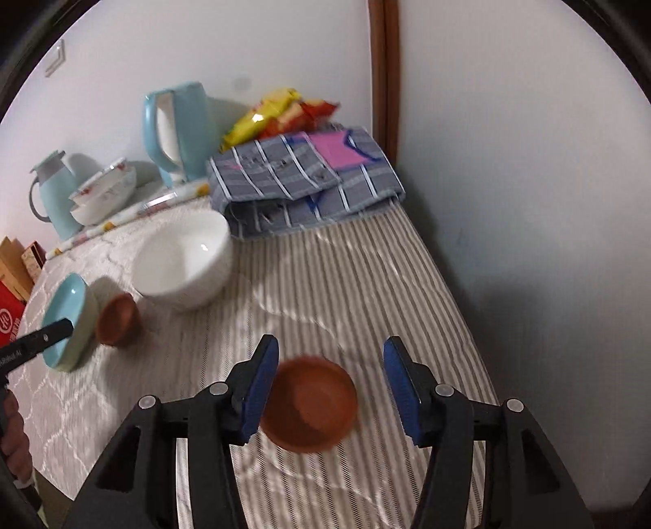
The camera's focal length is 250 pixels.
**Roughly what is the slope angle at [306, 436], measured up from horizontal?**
Around 19°

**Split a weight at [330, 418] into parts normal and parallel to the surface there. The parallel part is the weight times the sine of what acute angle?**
Around 16°

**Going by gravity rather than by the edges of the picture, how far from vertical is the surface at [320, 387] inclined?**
Around 61°

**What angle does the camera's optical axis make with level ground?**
Around 48°

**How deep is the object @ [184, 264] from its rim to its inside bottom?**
Around 1.9 in

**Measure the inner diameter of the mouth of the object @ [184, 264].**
Around 4.6 in

